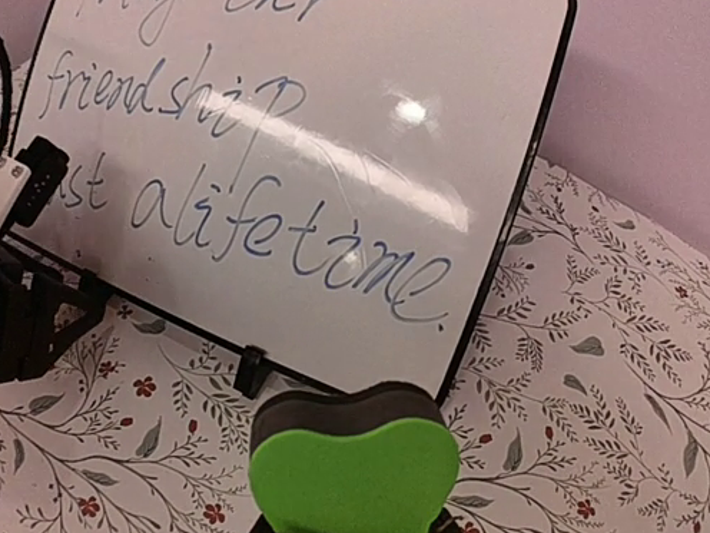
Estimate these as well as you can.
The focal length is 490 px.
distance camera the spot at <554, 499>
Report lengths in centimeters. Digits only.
29

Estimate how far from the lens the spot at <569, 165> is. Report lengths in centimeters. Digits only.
50

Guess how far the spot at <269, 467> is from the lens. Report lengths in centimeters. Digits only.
8

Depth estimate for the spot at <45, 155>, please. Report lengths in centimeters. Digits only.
25

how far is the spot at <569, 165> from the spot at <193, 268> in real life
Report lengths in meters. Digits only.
0.41

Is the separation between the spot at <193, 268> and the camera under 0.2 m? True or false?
false

